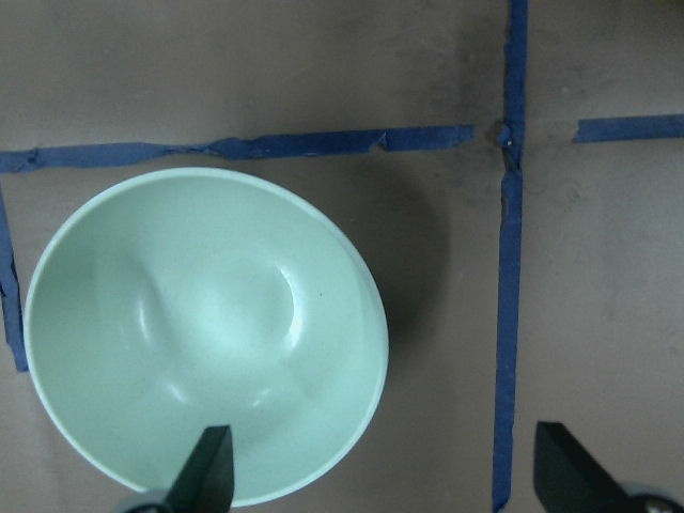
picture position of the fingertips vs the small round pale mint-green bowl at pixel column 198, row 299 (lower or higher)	Lower.
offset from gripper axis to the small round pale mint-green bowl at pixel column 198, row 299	Left 8.0 centimeters, up 3.2 centimeters.
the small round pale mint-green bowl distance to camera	22.9 centimeters.
